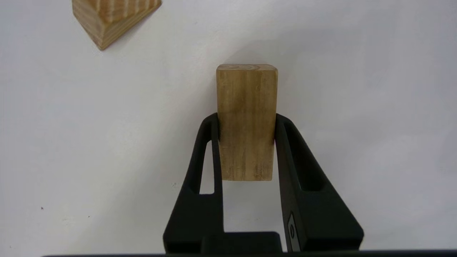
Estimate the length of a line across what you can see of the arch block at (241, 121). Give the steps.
Physical size ≈ 2.8 cm
Edges: (218, 121), (275, 123)
Apparent size = √((275 - 218)² + (123 - 121)²) = 57 px
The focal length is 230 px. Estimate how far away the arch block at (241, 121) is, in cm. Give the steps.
Depth = focal length × physical size / apparent size = 230 × 2.8 / 57 = 11.3 cm
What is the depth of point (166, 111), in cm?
14.8
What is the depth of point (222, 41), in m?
0.131
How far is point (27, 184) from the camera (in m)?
0.177
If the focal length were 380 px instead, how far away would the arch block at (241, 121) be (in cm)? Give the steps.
Depth = focal length × physical size / apparent size = 380 × 2.8 / 57 = 18.7 cm
